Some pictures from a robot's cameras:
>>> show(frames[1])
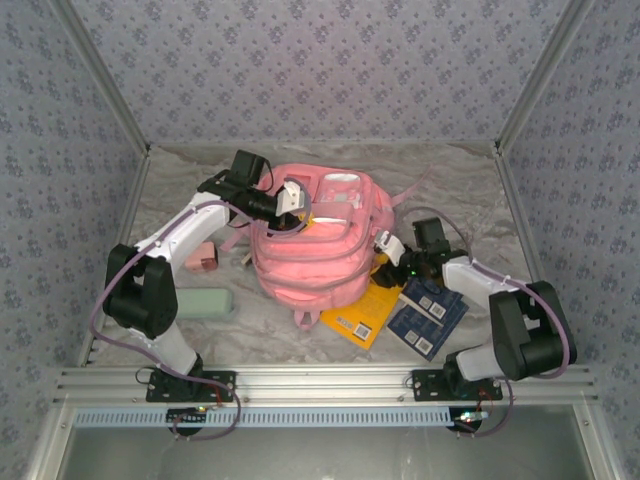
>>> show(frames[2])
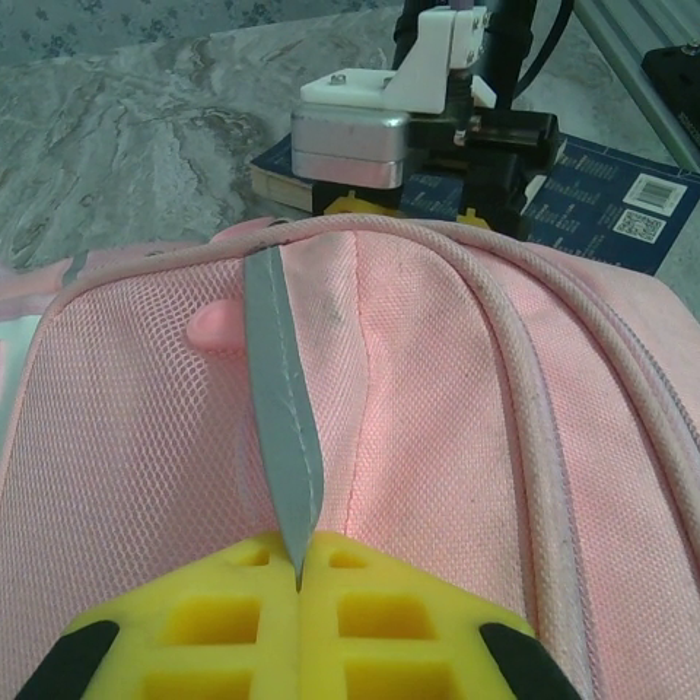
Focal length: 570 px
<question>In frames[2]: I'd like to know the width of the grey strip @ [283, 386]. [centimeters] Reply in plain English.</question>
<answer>Looks like 1.0cm.</answer>
